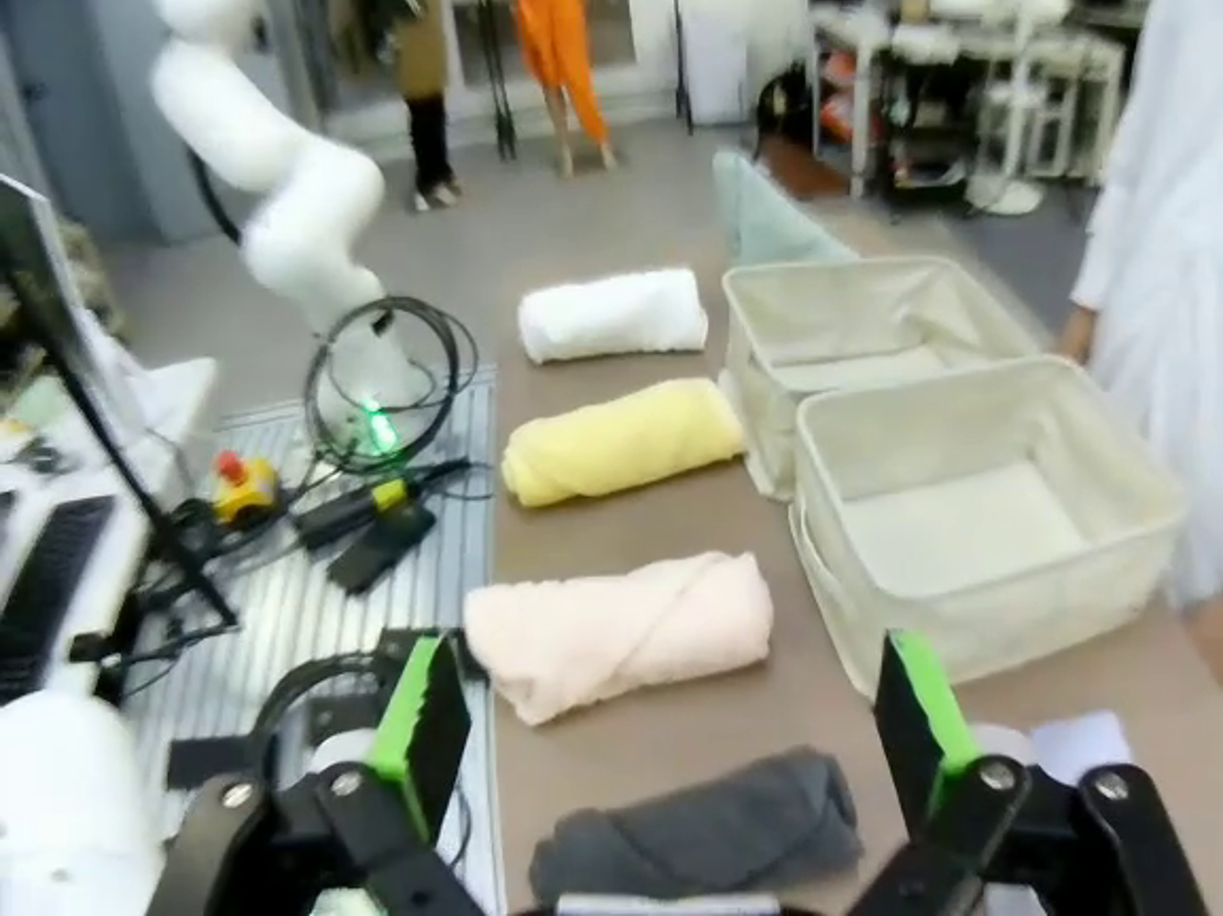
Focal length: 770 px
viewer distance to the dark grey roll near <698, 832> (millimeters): 424
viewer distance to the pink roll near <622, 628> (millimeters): 548
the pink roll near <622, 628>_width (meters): 0.09
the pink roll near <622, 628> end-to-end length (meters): 0.23
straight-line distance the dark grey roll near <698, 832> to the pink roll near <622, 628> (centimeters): 17
